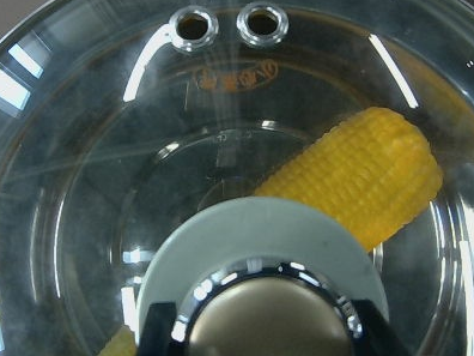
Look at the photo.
Seen from the camera, the lid lies at a depth of 9.0 inches.
I can touch the corn located at (x=369, y=174) with my fingertips by moving 1.9 inches right, 1.3 inches up and 2.7 inches forward.
In the camera picture, the vertical way to aim at the lid is up.
To center on the lid, the arm must translate left.
